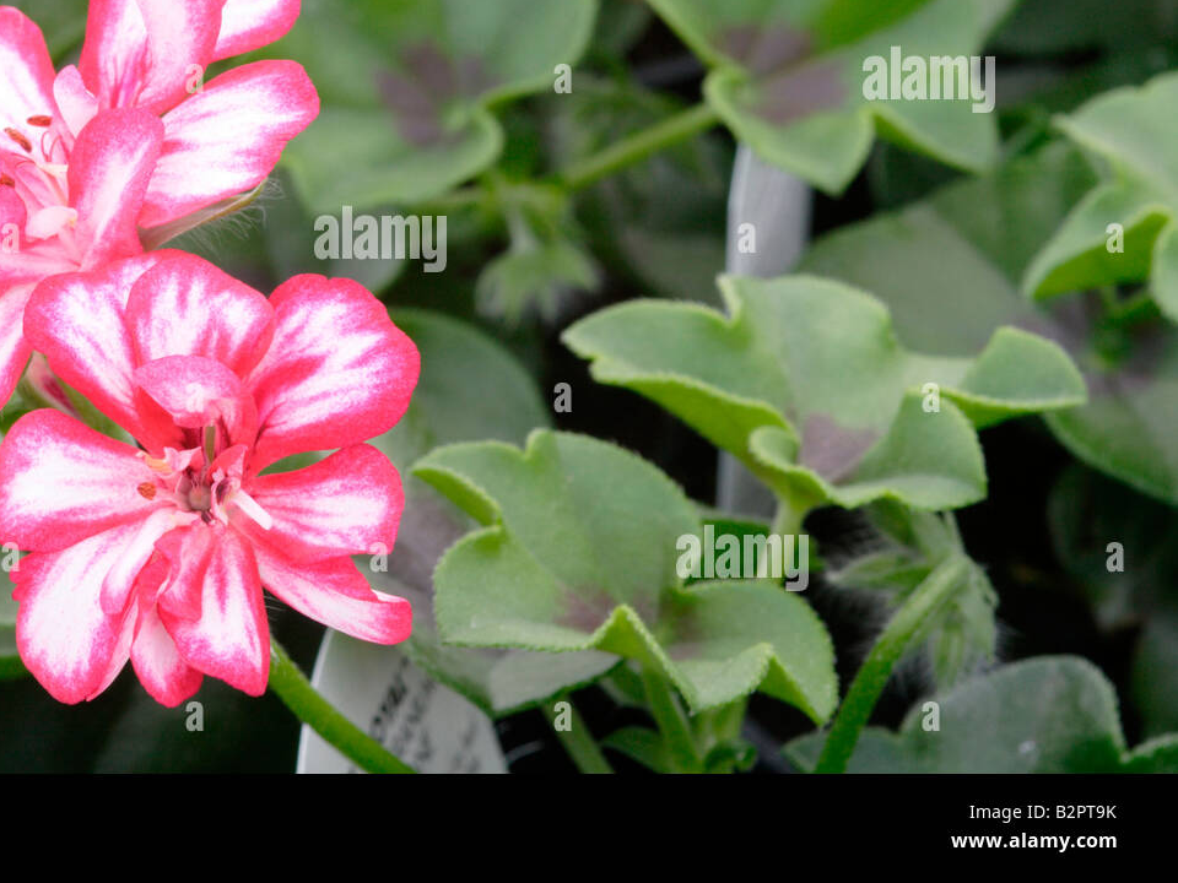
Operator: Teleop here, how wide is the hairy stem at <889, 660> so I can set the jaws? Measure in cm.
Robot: 0.3 cm.
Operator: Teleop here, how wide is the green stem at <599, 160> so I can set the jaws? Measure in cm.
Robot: 0.3 cm.
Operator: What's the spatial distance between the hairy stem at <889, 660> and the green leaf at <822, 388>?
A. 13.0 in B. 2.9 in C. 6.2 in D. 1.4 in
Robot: D
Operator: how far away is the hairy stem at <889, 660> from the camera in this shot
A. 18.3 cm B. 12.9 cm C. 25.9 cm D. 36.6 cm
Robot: C
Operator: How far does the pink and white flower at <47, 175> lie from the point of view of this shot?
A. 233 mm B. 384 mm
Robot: A
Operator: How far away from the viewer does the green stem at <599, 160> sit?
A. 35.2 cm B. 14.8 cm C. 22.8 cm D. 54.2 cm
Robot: A
